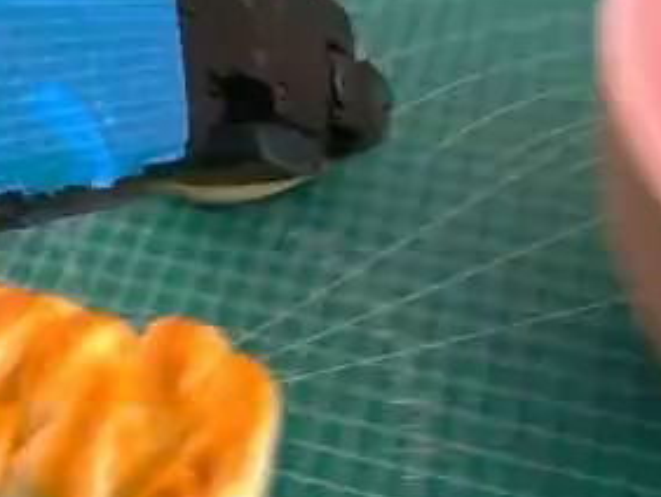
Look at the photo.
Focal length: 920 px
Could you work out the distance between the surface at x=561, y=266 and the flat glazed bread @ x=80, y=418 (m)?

My estimate is 0.150 m.

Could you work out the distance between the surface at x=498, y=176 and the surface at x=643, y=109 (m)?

My estimate is 0.112 m.

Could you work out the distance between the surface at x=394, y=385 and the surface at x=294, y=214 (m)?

My estimate is 0.066 m.

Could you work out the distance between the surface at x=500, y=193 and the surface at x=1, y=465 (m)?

My estimate is 0.173 m.

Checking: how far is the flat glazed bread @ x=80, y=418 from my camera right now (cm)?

It's roughly 20.6 cm from the lens.

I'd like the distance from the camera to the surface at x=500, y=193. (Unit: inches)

I'd estimate 11.8 in.

